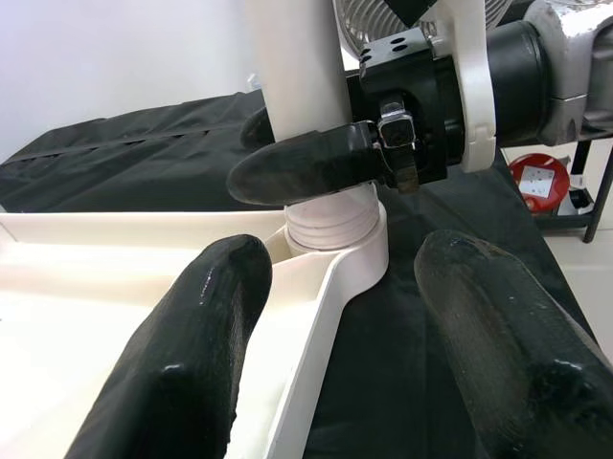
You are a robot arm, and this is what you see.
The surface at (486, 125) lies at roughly 13.8 centimeters from the camera.
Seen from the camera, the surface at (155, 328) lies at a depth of 6.2 centimeters.
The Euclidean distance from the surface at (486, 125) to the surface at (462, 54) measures 2.6 centimeters.
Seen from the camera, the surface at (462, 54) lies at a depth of 13.4 centimeters.
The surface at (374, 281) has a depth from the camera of 21.3 centimeters.
